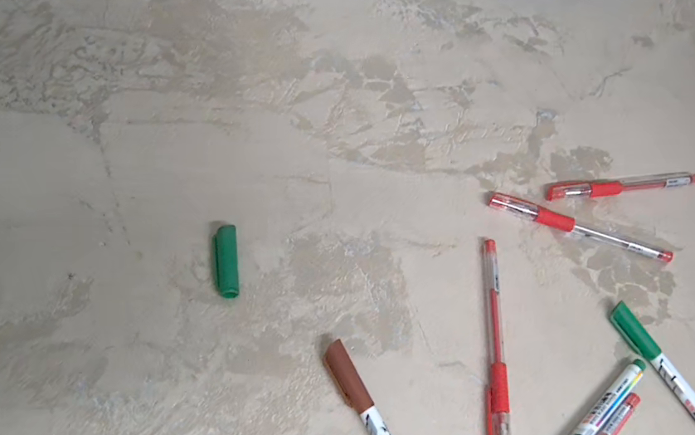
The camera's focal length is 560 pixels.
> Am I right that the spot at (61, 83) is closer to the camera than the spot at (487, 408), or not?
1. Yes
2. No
2.
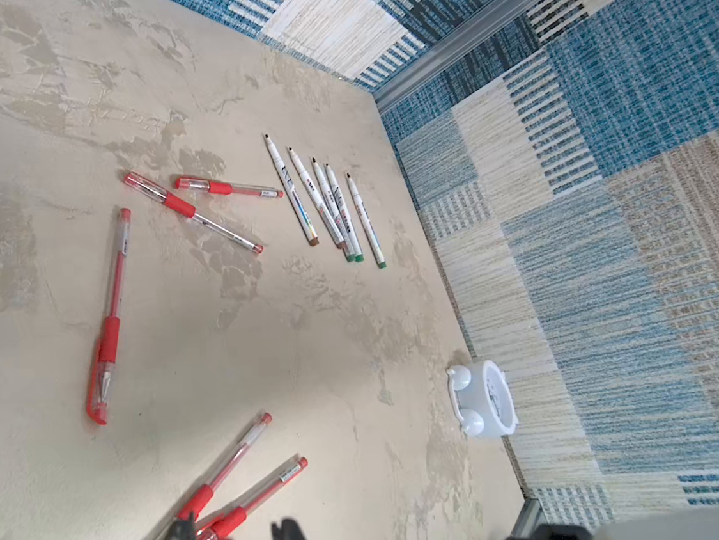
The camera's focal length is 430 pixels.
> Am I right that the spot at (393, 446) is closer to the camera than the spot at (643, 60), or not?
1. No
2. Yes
2.
